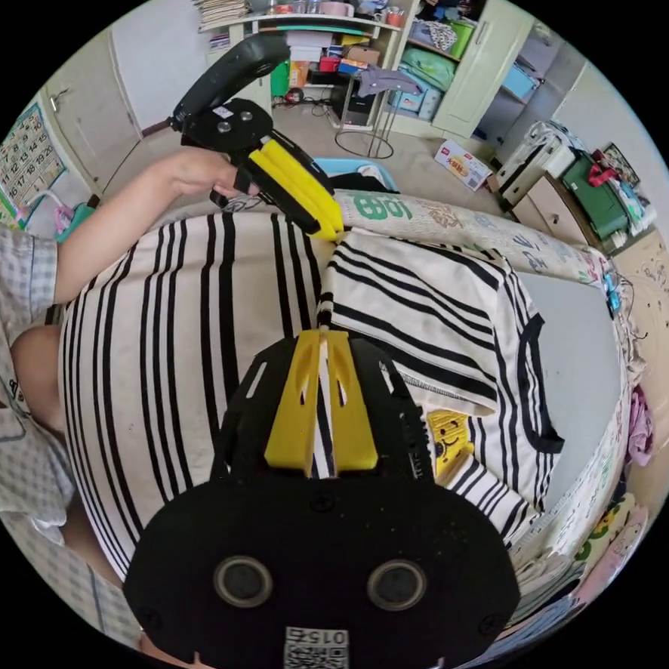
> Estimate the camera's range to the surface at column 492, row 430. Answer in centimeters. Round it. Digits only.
22
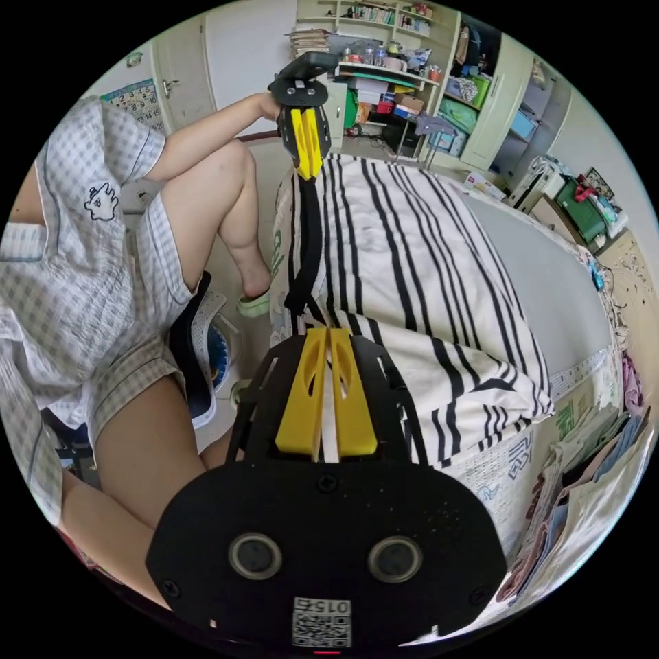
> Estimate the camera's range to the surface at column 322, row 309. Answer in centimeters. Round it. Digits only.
25
